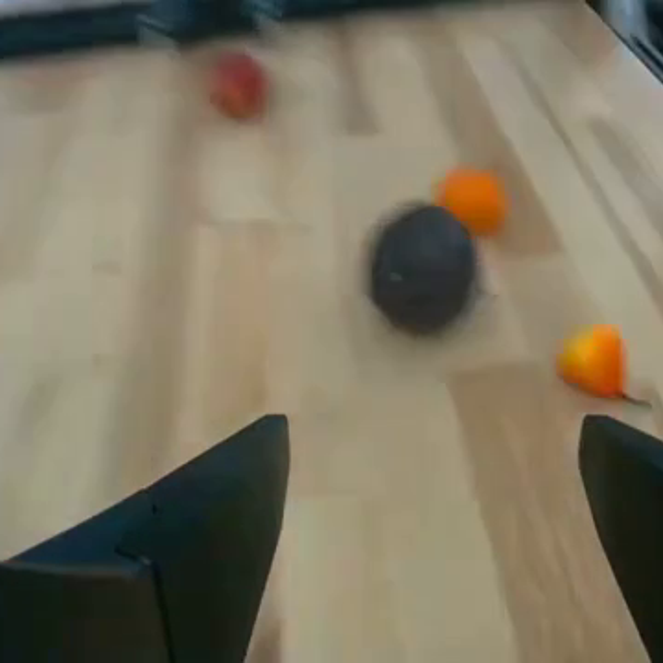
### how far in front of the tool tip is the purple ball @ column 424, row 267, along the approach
About 0.185 metres, forward only.

